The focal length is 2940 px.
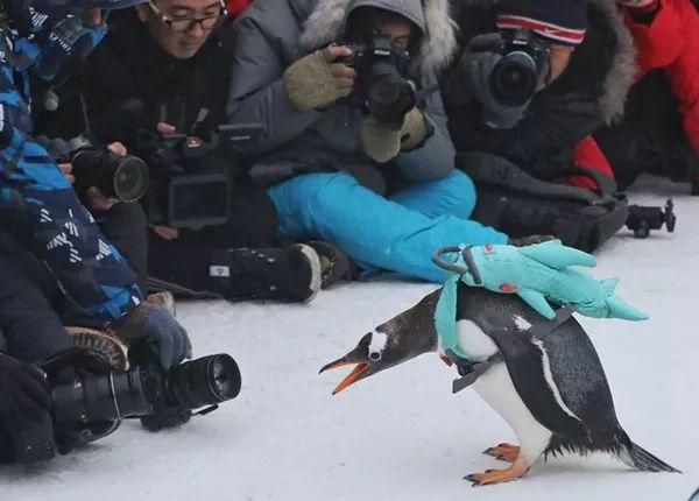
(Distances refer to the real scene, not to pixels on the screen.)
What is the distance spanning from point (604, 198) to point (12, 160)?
2980 mm

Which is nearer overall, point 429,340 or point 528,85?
point 429,340

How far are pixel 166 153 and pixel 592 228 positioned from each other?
161 cm

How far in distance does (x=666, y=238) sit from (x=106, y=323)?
9.99ft

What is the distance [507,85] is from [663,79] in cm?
168

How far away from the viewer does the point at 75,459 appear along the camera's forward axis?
4.16 metres

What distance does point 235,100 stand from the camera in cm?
626

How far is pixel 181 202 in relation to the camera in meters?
5.71

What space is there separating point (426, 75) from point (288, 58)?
0.40 m

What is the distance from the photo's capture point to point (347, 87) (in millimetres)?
6164

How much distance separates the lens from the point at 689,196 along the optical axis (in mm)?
8508

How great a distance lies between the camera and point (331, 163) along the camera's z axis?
21.4 feet

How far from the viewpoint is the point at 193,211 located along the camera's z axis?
18.9ft

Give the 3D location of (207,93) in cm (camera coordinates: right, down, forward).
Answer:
(-29, -32, 608)

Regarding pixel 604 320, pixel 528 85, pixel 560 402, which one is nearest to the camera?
pixel 560 402

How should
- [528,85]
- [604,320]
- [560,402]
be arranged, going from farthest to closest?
1. [528,85]
2. [604,320]
3. [560,402]

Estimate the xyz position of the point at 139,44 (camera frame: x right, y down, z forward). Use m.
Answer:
(-0.41, -0.40, 5.75)

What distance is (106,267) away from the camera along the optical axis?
4.52 m

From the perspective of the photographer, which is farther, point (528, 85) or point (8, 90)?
point (528, 85)

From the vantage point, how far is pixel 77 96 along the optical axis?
518 centimetres

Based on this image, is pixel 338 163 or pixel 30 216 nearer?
pixel 30 216

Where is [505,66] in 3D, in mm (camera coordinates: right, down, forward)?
(359, -423, 6770)

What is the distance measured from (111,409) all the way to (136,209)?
4.09ft
